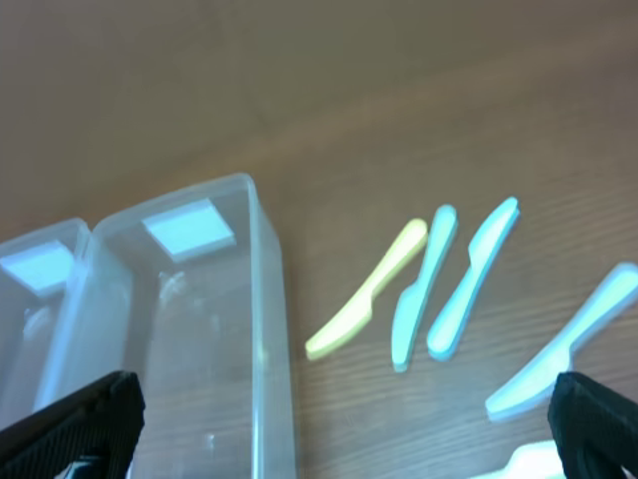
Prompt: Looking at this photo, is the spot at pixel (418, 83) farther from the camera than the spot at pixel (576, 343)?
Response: Yes.

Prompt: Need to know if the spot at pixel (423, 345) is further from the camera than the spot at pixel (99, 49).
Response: No.

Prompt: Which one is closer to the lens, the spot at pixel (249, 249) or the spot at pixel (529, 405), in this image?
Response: The spot at pixel (529, 405).

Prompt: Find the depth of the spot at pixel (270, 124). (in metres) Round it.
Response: 0.64 m.

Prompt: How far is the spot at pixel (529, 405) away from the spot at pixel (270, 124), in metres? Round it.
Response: 0.50 m.

